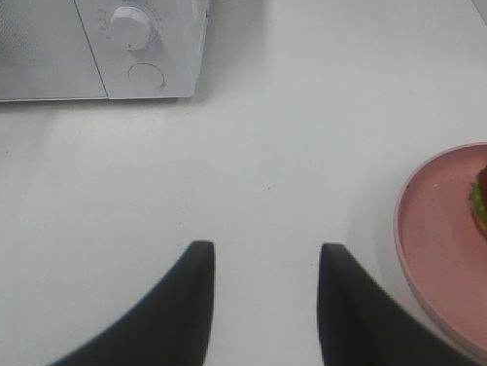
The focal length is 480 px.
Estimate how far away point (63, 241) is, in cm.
37.5
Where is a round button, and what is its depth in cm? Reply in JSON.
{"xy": [147, 77], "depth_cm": 44.2}
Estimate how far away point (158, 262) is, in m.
0.362
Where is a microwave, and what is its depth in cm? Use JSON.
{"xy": [69, 16], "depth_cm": 40.2}
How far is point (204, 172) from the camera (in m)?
0.423
